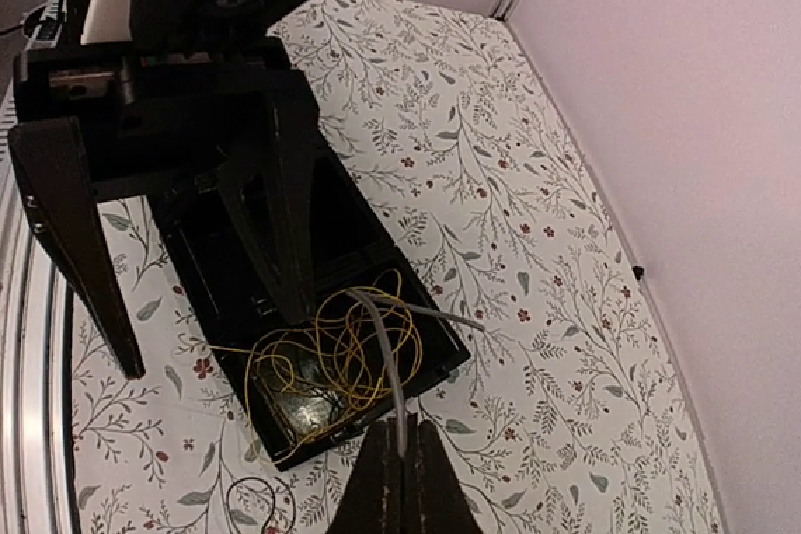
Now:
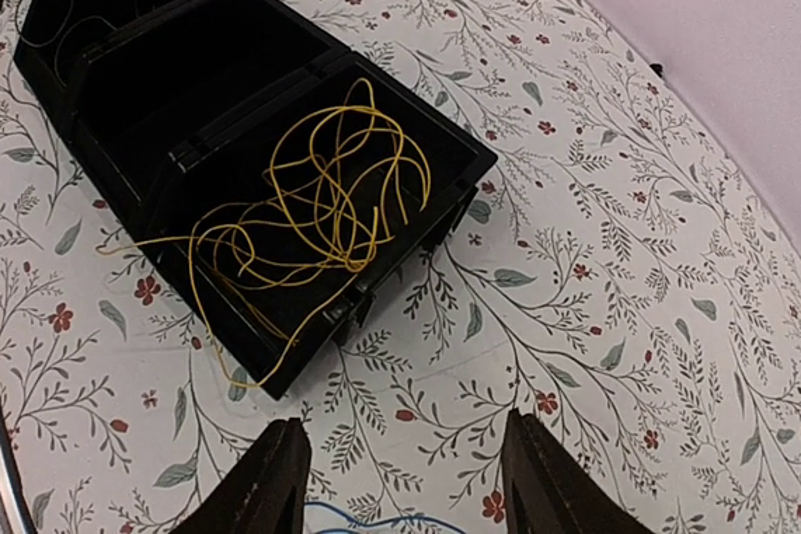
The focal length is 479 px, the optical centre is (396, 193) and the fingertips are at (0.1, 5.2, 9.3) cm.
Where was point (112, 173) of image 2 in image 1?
[200, 284]
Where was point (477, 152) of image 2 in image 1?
[459, 349]
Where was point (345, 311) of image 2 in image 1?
[342, 435]
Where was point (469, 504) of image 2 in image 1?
out of view
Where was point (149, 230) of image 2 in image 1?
[221, 338]
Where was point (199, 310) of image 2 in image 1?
[245, 402]
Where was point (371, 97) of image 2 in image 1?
[398, 288]
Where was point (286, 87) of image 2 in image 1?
[342, 267]
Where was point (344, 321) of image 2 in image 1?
[340, 440]
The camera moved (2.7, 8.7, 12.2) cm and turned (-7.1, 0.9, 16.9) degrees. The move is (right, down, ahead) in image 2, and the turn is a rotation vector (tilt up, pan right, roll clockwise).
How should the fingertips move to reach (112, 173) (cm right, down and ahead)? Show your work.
Match in image 1: (200, 284)
Lens distortion: too large to triangulate
Depth by eye: about 26.1 cm
Right of the camera: about -17.5 cm
Down from the camera: about -1.3 cm
From the fingertips = (right, down, depth) - fingertips = (-17.5, -1.3, 26.1) - (0.1, 5.2, 9.3) = (-17.6, -6.5, 16.8) cm
Would the fingertips close on that exact spot? no
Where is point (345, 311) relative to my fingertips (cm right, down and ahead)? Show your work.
Match in image 1: (342, 435)
Lens distortion: too large to triangulate
Depth by eye: about 21.1 cm
Right of the camera = (x - centre x) * depth / focal length = (345 - 396) * 21.1 / 479 = -2.2 cm
Down from the camera = (y - centre y) * depth / focal length = (311 - 193) * 21.1 / 479 = 5.2 cm
From the fingertips = (right, down, depth) - fingertips = (-2.2, 5.2, 21.1) - (0.1, 5.2, 9.3) = (-2.3, 0.0, 11.8) cm
Would the fingertips close on that exact spot? no
